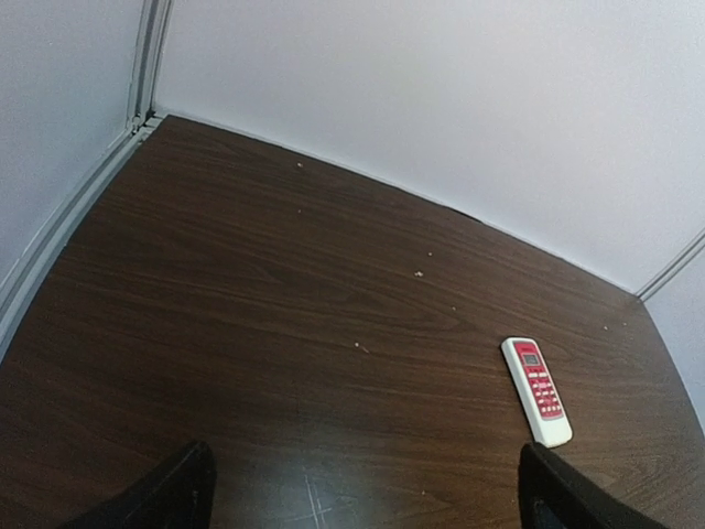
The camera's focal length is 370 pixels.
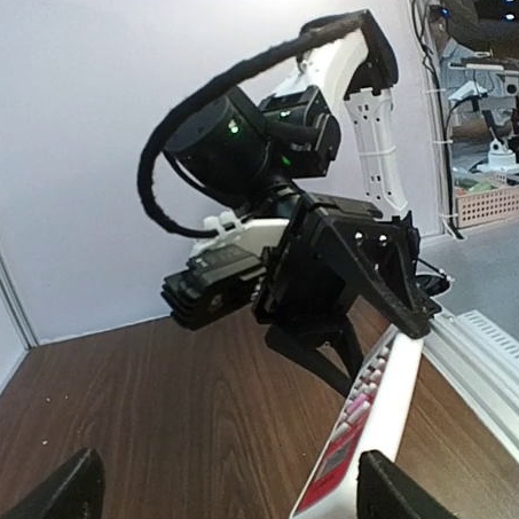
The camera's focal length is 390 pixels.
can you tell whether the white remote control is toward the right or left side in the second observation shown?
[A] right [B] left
[A]
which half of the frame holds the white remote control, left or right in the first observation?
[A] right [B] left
[A]
